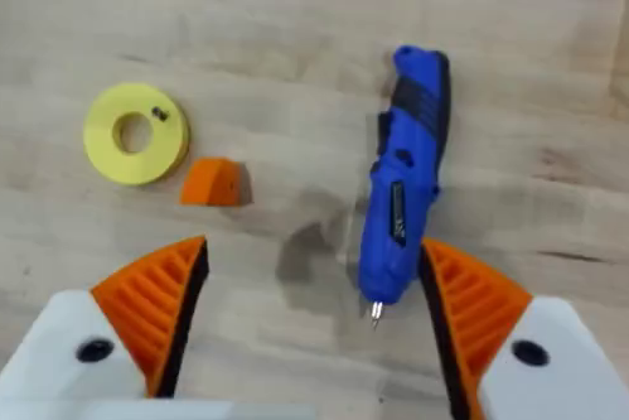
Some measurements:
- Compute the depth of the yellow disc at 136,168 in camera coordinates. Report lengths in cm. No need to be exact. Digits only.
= 40
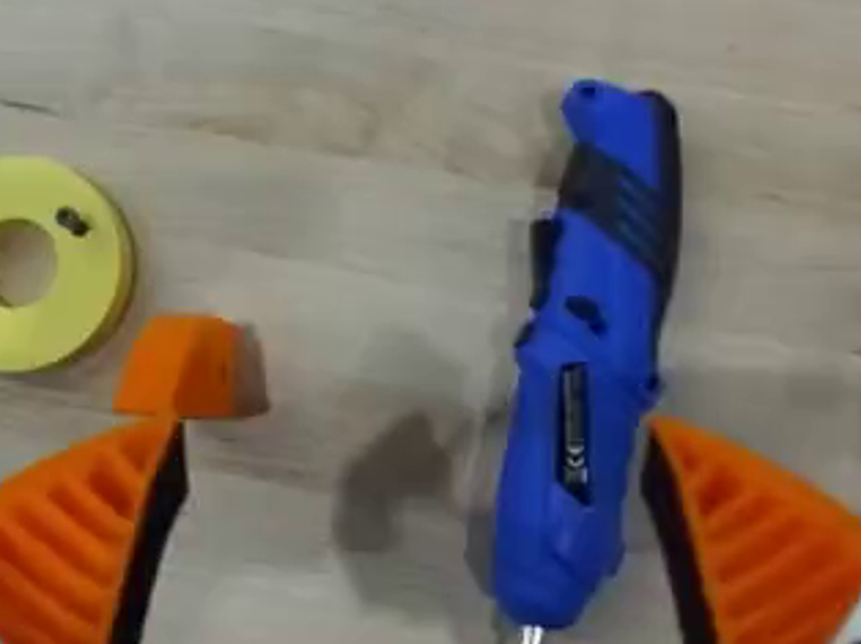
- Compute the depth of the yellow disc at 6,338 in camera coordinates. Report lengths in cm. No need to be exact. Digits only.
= 41
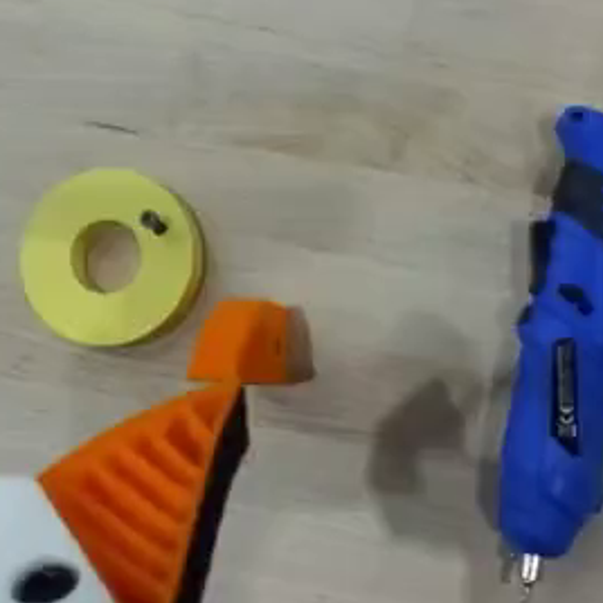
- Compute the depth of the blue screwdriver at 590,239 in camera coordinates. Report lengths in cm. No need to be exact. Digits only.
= 36
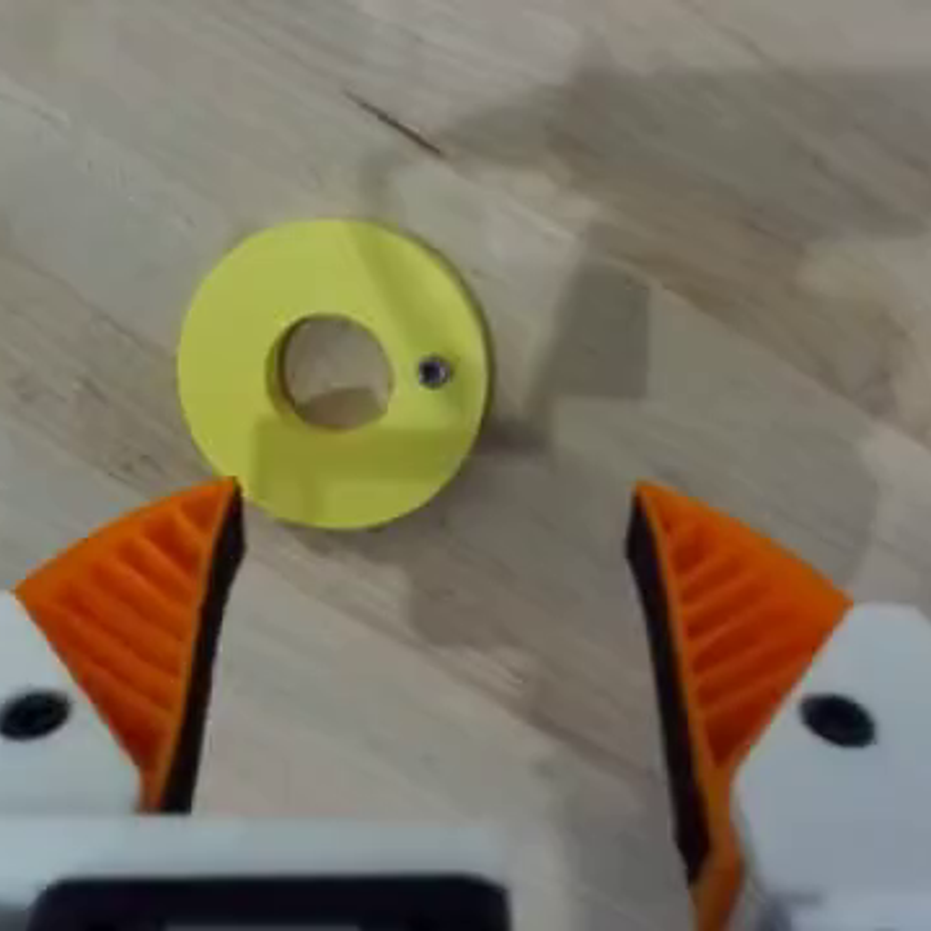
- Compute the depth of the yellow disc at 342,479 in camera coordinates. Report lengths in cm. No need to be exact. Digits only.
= 27
